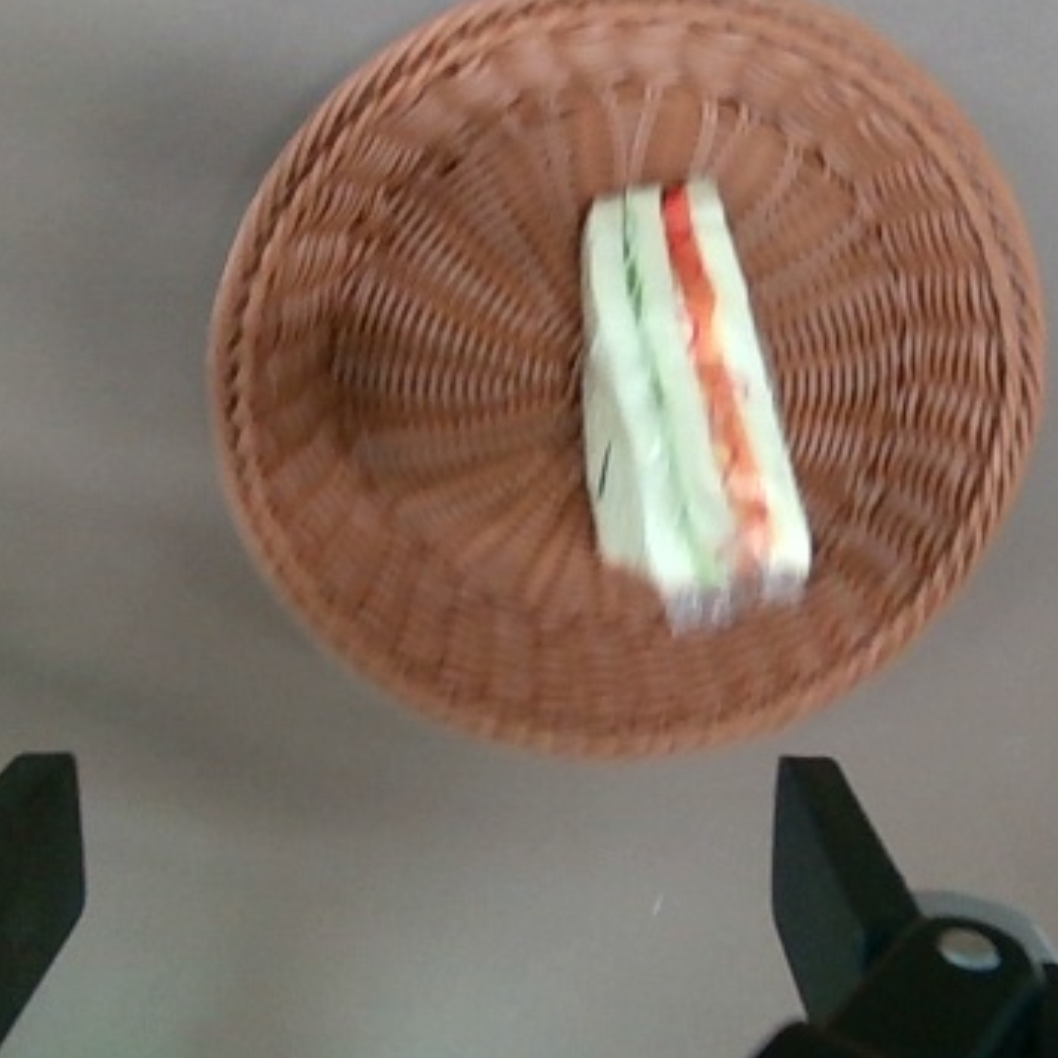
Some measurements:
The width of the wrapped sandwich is 0.066 metres.
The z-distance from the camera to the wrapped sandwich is 0.358 metres.
